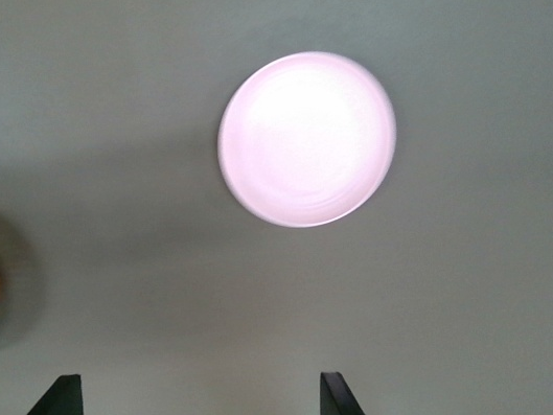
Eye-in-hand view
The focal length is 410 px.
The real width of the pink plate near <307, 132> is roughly 20.5 cm.
